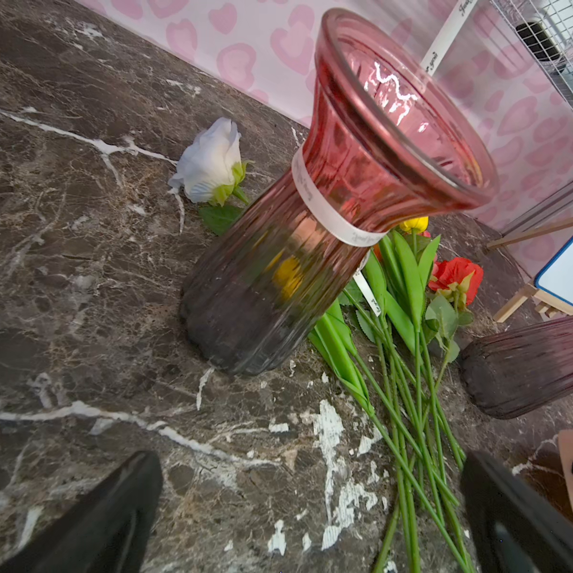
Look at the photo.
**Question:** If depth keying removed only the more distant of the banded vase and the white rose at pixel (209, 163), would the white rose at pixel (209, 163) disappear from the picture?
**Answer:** yes

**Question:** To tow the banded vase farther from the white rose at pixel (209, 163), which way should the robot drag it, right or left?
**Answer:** right

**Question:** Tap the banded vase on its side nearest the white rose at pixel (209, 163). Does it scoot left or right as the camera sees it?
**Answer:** right

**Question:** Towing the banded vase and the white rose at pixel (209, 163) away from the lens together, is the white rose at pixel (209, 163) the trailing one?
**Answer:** no

